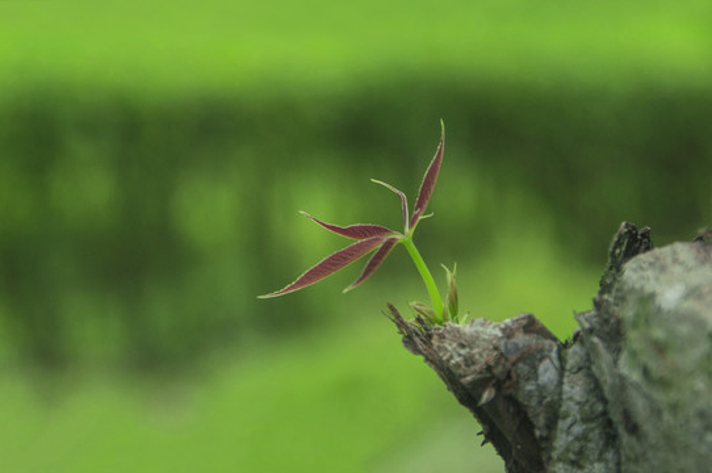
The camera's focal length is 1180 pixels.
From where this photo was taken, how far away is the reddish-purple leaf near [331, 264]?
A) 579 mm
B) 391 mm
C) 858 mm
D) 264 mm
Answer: B) 391 mm
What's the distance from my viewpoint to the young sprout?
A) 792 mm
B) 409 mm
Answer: B) 409 mm
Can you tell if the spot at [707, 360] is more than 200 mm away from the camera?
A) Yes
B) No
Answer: A) Yes
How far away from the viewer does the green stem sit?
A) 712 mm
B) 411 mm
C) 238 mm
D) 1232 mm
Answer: B) 411 mm
